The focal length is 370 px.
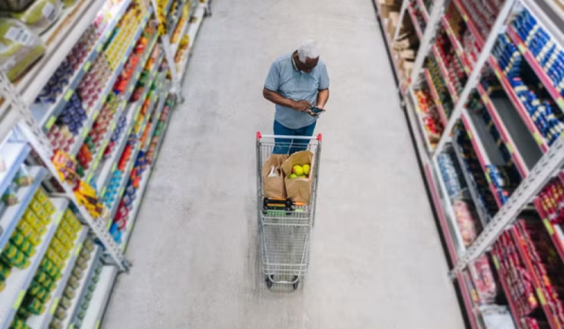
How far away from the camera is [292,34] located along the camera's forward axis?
251 inches

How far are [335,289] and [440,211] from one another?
1283 mm

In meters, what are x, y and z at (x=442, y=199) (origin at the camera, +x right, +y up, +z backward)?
(1.57, -0.34, -3.64)

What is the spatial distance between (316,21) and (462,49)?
3674 millimetres

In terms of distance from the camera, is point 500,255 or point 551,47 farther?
point 500,255

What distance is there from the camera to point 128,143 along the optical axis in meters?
3.68

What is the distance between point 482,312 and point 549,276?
0.65 metres

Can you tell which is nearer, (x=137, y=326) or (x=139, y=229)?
(x=137, y=326)

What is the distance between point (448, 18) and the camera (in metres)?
3.89

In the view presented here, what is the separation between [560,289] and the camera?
2.39 meters

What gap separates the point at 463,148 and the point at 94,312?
3534mm

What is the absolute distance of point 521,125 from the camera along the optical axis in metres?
2.96

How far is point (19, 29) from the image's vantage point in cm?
202

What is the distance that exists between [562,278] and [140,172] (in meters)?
3.66

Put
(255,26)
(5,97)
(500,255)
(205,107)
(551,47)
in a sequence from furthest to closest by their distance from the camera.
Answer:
1. (255,26)
2. (205,107)
3. (500,255)
4. (551,47)
5. (5,97)

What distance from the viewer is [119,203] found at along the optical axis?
3.49 meters

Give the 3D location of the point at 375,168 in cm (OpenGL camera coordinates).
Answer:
(106, -5, -425)

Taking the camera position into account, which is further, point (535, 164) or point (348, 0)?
point (348, 0)

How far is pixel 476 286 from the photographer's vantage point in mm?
3023

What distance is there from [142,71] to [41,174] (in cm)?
199

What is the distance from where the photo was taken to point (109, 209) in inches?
125

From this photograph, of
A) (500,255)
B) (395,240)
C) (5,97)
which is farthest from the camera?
(395,240)

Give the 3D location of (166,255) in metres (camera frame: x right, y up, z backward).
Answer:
(-1.07, -0.84, -3.46)
